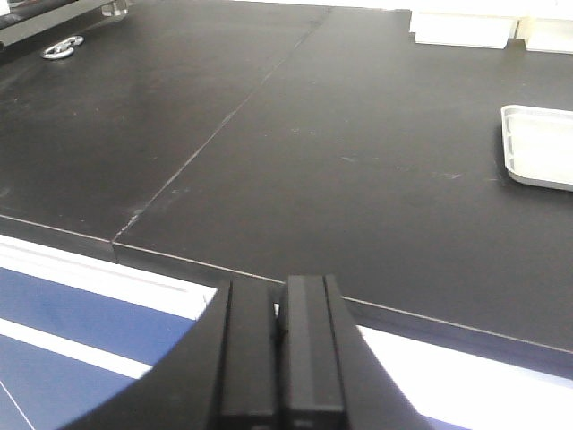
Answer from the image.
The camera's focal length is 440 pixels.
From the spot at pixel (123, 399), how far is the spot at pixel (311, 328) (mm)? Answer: 40
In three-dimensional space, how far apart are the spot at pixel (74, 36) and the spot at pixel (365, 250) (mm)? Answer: 672
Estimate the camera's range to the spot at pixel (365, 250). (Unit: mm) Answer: 324
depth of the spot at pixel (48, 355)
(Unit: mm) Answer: 585
